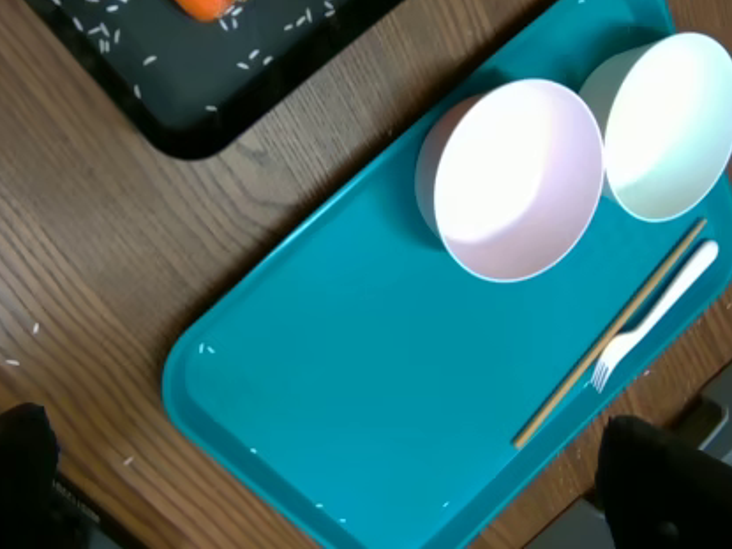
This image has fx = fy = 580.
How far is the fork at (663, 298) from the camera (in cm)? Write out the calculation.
Physical size ≈ 15.2 cm
Edge pixels: (593, 381), (713, 241)
Apparent size = sqrt((713 - 593)^2 + (381 - 241)^2) = 184 px
Distance from the camera = focal length * physical size / apparent size = 580 * 15.2 / 184 = 47.9 cm
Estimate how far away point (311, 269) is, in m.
0.352
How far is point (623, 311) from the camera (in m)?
0.463
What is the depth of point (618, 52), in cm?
38.6
